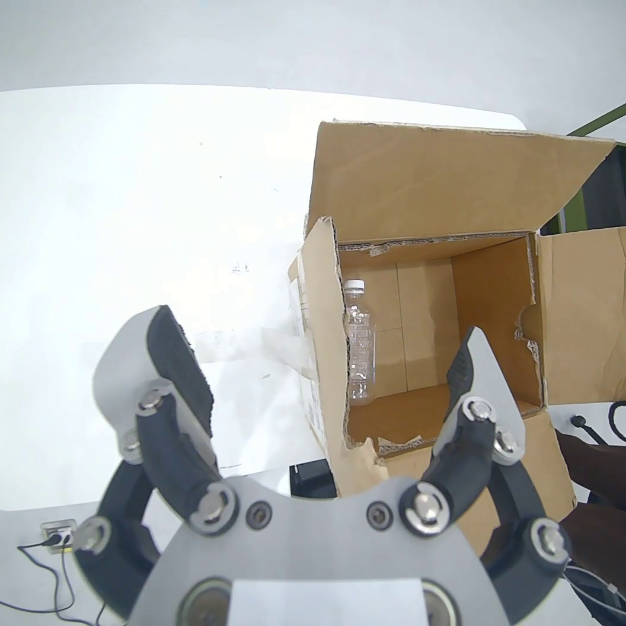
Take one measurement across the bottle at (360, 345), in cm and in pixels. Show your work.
Physical size ≈ 18.9 cm
Endpoints: (357, 279), (363, 403)
Size in pixels = √((363 − 357)² + (403 − 279)²) = 124 px
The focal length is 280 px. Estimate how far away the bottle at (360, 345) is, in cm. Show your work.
Distance from the camera = focal length × physical size / size in pixels = 280 × 18.9 / 124 = 42.7 cm
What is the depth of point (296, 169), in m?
0.44
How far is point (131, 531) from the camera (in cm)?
7.0
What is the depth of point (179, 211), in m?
0.40
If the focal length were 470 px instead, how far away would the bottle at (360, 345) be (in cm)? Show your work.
Distance from the camera = focal length × physical size / size in pixels = 470 × 18.9 / 124 = 71.6 cm
